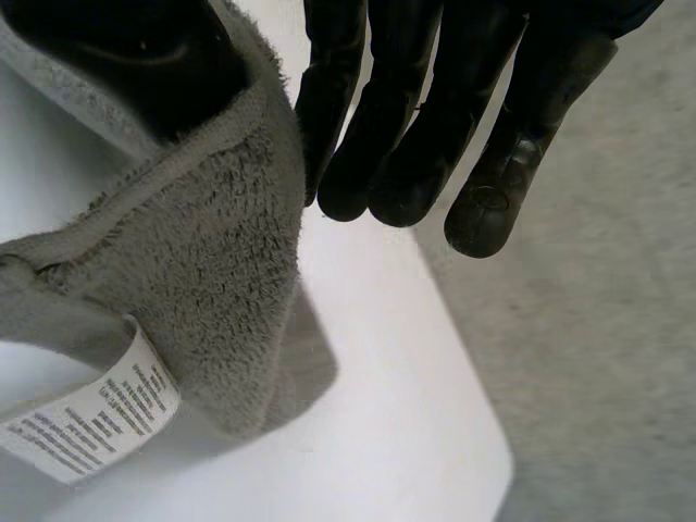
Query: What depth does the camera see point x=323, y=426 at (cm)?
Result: 40.7 centimetres
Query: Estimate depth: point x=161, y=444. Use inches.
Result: 11.5 inches
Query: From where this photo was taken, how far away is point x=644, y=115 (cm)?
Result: 55.1 centimetres
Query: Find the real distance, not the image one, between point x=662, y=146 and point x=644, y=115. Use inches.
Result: 1.8 inches
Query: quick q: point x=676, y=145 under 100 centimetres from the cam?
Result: yes
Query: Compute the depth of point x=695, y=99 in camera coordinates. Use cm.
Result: 52.2 centimetres
